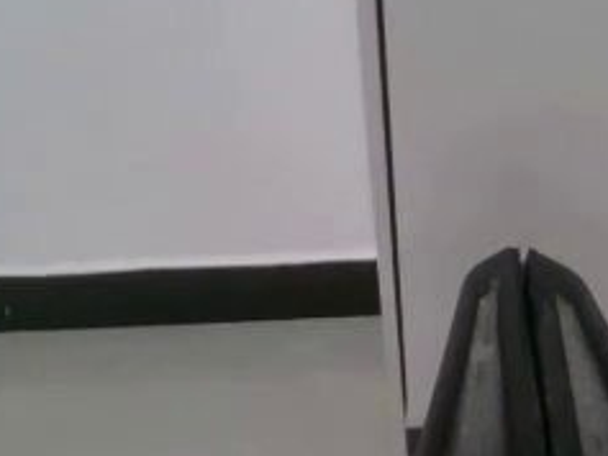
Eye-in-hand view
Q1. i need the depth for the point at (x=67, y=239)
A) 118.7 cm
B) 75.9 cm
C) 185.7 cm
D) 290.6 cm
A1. B) 75.9 cm

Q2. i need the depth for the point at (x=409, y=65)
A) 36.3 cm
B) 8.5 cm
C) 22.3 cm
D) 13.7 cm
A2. A) 36.3 cm

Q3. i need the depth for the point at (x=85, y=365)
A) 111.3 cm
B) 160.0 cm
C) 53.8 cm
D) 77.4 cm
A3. D) 77.4 cm

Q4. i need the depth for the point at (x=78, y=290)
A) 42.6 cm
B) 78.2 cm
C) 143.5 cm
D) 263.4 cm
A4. B) 78.2 cm

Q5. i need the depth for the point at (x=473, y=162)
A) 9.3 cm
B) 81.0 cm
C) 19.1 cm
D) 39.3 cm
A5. D) 39.3 cm

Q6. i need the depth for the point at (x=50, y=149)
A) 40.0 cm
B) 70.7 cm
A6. B) 70.7 cm

